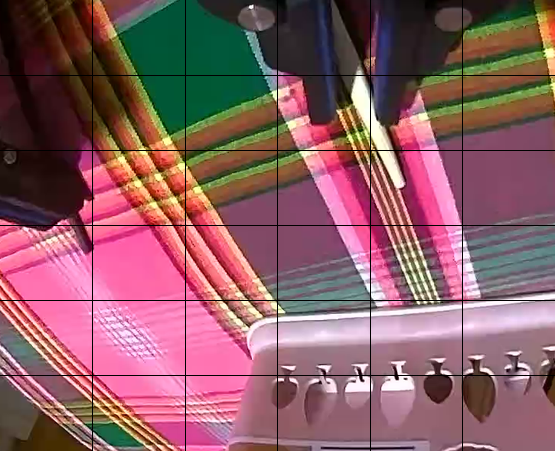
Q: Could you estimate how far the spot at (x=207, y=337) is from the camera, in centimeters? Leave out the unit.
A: 20.3
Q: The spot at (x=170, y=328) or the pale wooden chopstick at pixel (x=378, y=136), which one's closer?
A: pale wooden chopstick at pixel (x=378, y=136)
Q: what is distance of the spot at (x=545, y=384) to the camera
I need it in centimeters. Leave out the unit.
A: 13.1
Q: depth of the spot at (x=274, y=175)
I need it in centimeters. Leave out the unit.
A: 14.5
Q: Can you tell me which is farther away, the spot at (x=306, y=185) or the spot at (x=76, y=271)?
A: spot at (x=76, y=271)
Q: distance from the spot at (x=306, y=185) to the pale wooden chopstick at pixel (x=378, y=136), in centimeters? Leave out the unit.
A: 2.8
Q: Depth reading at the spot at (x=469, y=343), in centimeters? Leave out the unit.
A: 15.3
